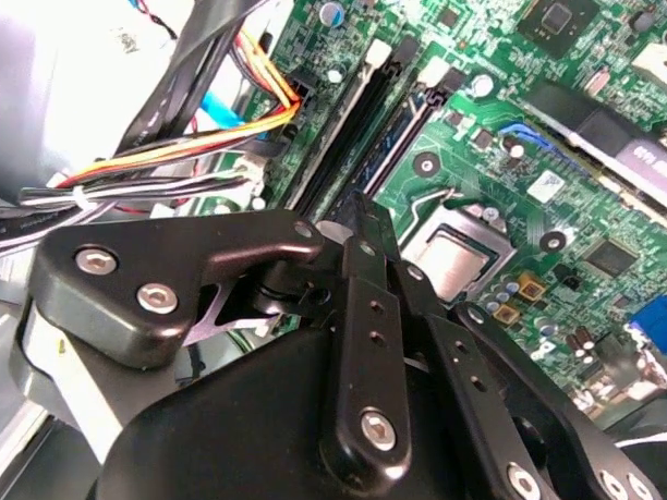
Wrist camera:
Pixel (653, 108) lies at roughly 17 cm from the camera.
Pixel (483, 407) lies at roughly 8 cm from the camera.
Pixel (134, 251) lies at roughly 8 cm from the camera.
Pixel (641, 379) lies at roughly 21 cm from the camera.
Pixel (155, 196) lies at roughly 15 cm from the camera.
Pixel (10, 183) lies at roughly 22 cm from the camera.
